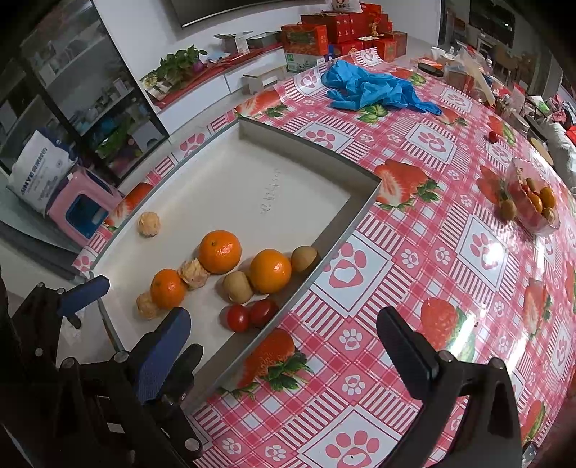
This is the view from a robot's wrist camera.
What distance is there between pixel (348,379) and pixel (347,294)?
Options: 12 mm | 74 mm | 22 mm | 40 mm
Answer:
74 mm
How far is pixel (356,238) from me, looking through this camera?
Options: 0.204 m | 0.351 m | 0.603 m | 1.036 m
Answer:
0.204 m
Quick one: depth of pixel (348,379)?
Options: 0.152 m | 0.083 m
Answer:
0.152 m
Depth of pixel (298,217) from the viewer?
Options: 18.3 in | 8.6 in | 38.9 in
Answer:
8.6 in
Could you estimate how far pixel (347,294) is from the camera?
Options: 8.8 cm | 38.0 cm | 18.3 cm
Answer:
18.3 cm
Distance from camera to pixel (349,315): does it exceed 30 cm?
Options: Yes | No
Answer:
No
